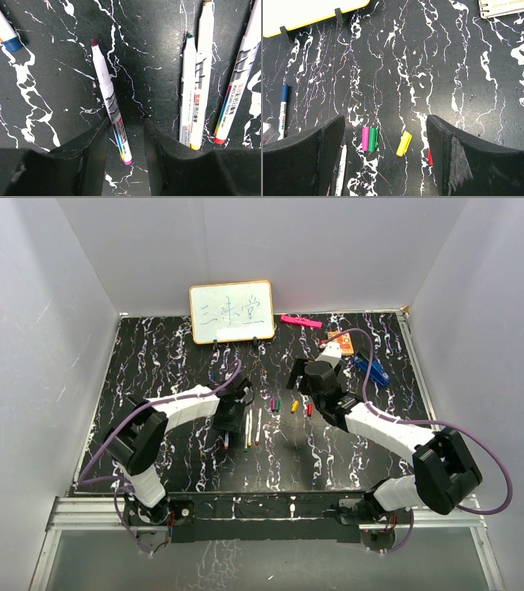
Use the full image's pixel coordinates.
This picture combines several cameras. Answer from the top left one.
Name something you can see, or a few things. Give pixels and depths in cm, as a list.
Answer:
- purple-tipped pen (107,98): 12.8 cm

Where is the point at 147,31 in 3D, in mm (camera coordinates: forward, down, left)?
(105, -44, -13)

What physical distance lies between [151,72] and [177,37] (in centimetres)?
3.0

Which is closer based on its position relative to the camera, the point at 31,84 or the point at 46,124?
the point at 31,84

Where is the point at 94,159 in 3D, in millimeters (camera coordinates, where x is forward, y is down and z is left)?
(86, 33, 18)

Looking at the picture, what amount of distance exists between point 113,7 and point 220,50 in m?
0.079

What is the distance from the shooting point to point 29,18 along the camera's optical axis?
101mm

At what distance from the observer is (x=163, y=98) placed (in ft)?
0.444

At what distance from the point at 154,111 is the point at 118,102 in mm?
33

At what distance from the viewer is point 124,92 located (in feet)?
0.432

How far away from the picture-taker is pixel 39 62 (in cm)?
11.8

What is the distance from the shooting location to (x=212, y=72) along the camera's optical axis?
0.121 meters

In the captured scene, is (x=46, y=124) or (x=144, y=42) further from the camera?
(x=46, y=124)

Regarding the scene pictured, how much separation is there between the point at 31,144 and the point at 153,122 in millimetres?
132

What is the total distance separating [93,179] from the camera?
8.4 centimetres

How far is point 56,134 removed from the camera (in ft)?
0.526

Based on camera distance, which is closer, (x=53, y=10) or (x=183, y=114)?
(x=53, y=10)

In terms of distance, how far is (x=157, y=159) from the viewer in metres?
0.073
